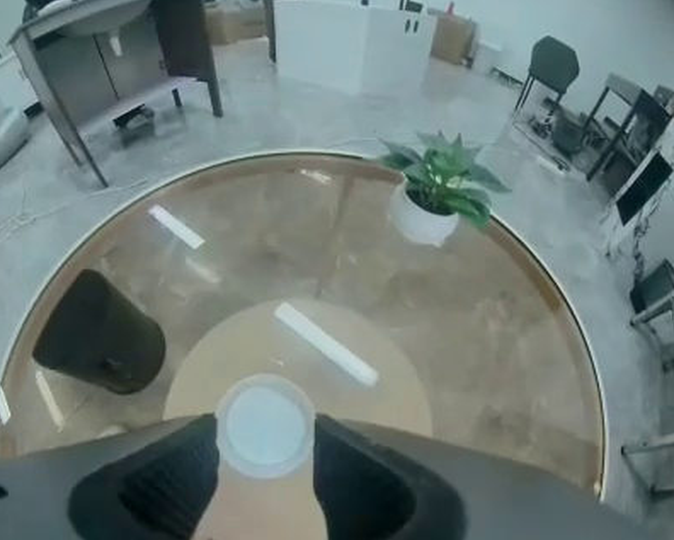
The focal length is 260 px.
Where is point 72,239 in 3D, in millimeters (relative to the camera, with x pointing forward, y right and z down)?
(627, -961, -144)

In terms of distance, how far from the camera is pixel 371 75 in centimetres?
151.2

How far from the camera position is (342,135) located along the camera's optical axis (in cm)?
119.9

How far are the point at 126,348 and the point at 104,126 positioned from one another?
5.573 ft

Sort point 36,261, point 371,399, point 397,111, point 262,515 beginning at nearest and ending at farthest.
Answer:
point 262,515
point 371,399
point 36,261
point 397,111

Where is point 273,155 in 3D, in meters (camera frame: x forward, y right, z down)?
(0.294, -0.072, -0.141)

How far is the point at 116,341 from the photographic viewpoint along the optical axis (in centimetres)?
33.9

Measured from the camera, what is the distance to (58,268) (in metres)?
0.16

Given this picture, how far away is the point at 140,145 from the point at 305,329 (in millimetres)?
1316

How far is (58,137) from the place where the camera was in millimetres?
1039

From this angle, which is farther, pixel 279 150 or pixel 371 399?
pixel 371 399

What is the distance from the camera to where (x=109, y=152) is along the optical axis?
37.40 inches

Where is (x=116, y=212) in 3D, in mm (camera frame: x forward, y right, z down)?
(209, -233, -70)

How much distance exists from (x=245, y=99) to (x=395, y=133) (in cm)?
89.8

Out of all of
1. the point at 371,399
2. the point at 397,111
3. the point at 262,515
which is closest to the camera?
the point at 262,515

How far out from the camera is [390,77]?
5.608 feet

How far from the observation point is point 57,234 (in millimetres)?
625

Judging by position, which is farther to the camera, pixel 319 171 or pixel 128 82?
pixel 128 82

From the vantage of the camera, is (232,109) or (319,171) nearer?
(319,171)

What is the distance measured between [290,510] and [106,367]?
0.41m

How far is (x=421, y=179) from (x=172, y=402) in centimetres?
43.7

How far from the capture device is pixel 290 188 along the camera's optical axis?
1.063 ft

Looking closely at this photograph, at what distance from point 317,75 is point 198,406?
194.9 cm
